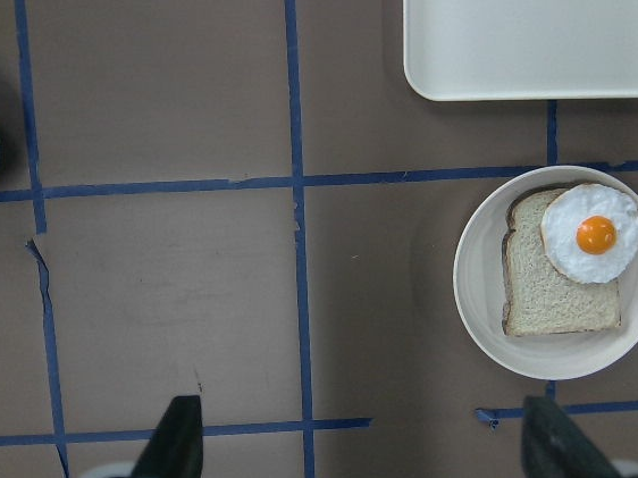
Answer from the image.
### Can you see if the bread @ (x=545, y=302) is left of the fingertips? Answer yes or no.
no

### What left-right shift would put the TCP in line with the plate @ (x=555, y=357)? (Unit: meters) Digits only. Use signs: + is left.
-0.212

### Along the direction of approach, how far does the plate @ (x=555, y=357) lie ahead of the tips? (Unit: meters) Digits only.
0.334

### Given the gripper's current pointing direction, how far ahead of the fingertips is the bread @ (x=545, y=302)? (Unit: meters) Digits only.
0.327

